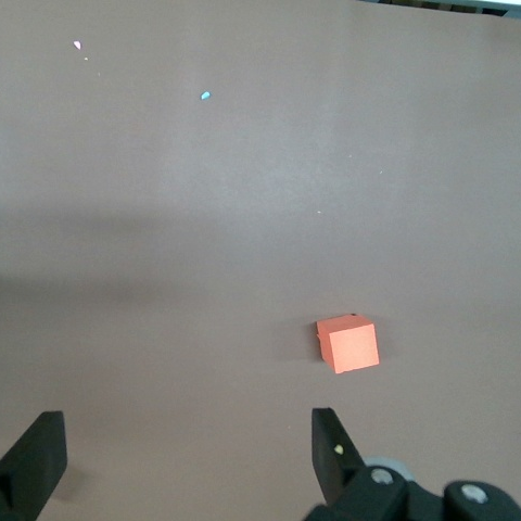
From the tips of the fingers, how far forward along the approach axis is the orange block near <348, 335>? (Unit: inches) 15.2 in
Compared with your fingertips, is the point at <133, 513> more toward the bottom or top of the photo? Bottom
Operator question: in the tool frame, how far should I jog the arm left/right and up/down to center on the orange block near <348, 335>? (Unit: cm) Right 19.0 cm, down 8.4 cm
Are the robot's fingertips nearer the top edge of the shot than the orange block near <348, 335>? No
